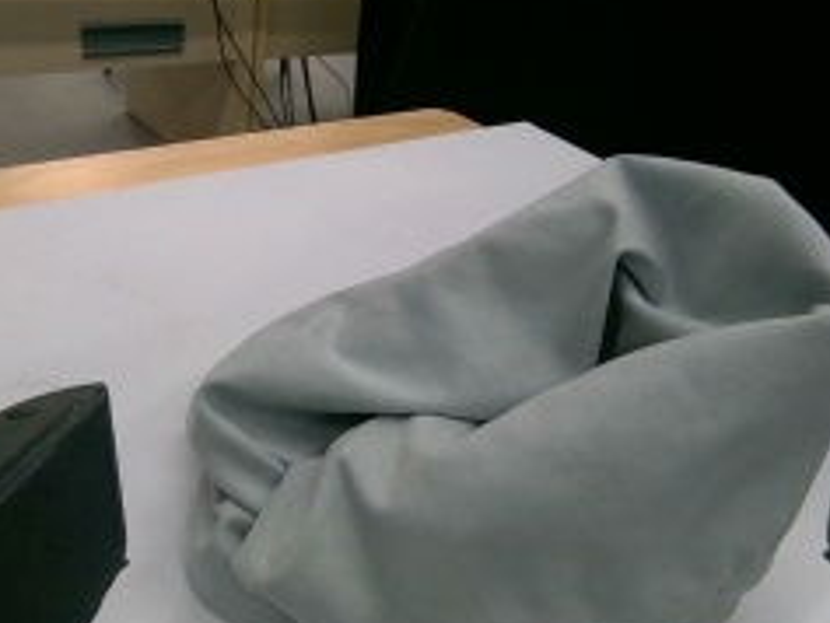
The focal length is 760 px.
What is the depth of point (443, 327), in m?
0.25
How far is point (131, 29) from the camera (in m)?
1.44
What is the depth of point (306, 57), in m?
1.83
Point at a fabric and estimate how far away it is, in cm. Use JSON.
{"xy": [513, 442], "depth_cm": 20.3}
